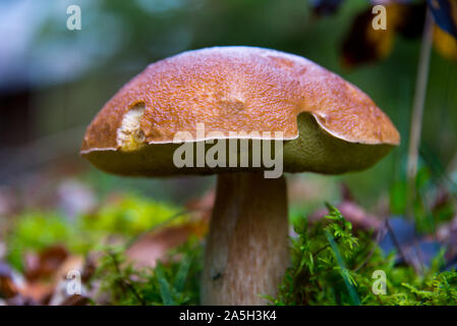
Q: Please work out how wide the mushroom stem @ (x=246, y=239) is. Round it. Write numbers in words.
A: three centimetres
Q: Depth to the mushroom stem @ (x=246, y=239), please. Round it. Write numbers in words.
A: twenty centimetres
